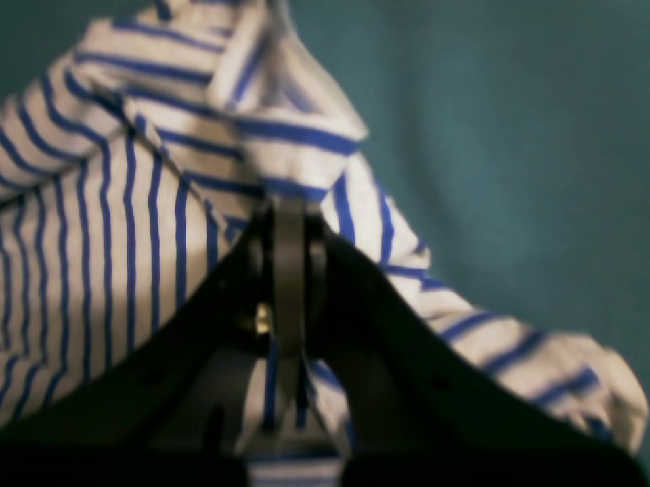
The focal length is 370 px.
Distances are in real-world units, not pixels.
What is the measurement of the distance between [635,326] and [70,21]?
315 mm

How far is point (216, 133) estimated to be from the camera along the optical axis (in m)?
0.174

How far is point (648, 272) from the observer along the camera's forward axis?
0.505 ft

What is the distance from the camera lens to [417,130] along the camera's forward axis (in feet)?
0.546

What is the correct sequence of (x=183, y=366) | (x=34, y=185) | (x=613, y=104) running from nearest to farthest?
(x=183, y=366), (x=613, y=104), (x=34, y=185)

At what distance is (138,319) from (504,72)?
0.717ft

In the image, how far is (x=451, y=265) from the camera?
0.169m

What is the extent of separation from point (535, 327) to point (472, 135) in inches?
3.37

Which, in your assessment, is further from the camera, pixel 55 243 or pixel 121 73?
pixel 55 243

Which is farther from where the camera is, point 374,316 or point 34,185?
point 34,185

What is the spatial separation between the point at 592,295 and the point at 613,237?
25 millimetres

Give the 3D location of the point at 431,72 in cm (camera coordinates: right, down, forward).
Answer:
(4.5, -7.4, 16.3)

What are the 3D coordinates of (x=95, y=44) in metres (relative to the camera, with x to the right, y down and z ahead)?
(-0.104, -0.090, 0.160)

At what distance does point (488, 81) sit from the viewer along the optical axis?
0.159m

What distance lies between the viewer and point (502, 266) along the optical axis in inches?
6.49

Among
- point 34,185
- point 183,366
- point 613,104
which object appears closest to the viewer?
point 183,366

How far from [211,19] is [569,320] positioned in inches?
8.18

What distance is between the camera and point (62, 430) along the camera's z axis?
45mm

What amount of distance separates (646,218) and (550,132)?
49 mm

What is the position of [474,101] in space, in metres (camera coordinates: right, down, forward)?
(0.063, -0.060, 0.161)

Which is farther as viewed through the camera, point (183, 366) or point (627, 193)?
point (627, 193)

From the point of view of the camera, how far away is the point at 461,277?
16.9 cm

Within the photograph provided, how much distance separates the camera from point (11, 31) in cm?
21.0
